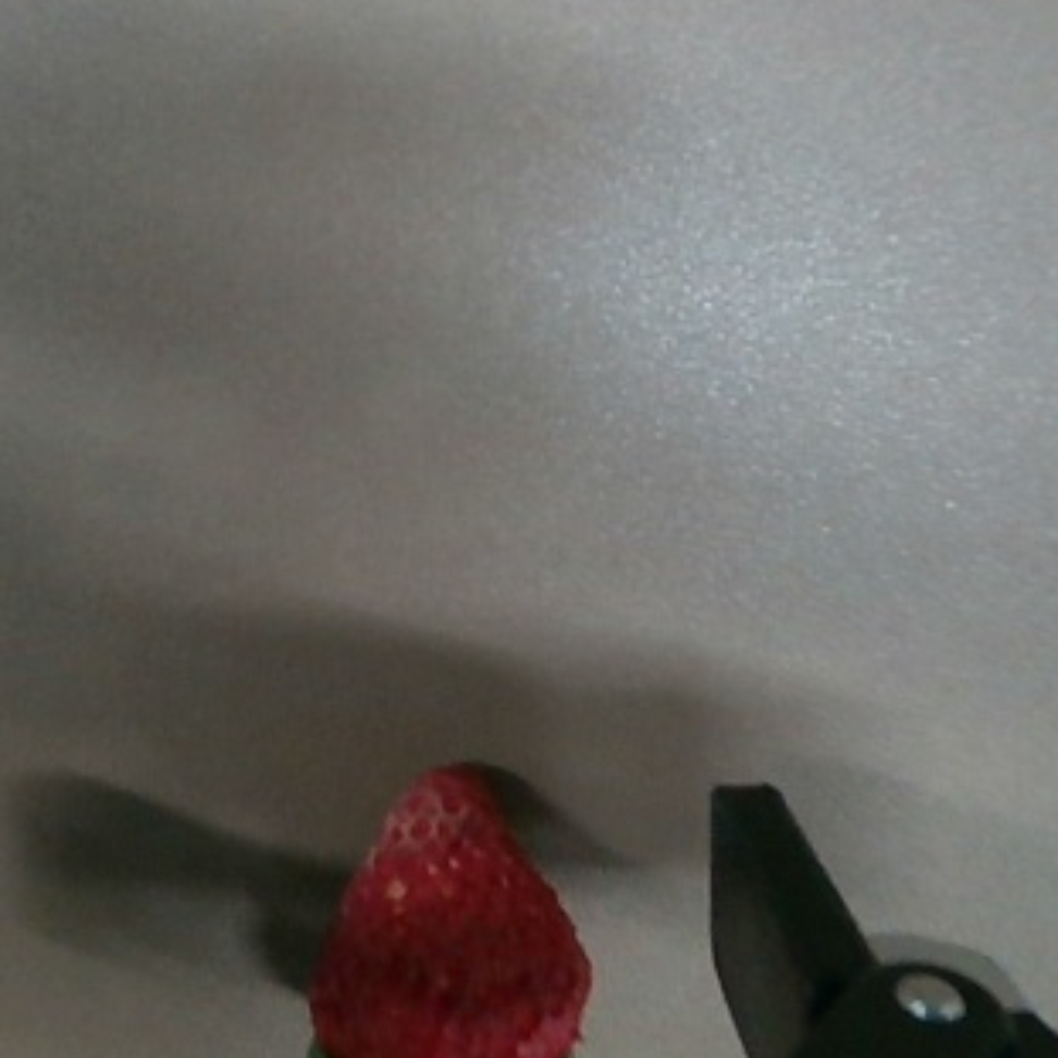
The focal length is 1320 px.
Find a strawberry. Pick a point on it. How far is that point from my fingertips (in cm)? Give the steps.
Where the fingertips would meet: pixel (330, 841), depth ≈ 16.4 cm
Strawberry: pixel (450, 995), depth ≈ 13.9 cm
Forward = object depth - fingertip depth = 13.9 - 16.4 = -2.5 cm
Right of the fingertips ≈ 1.4 cm
Down from the fingertips ≈ 0.7 cm
Distance = sqrt(forward^2 + right^2 + down^2) = sqrt((-2.5)^2 + 1.4^2 + 0.7^2) = 2.9 cm
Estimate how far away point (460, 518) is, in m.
0.156
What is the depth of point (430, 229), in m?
0.153
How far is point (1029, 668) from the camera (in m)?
0.160
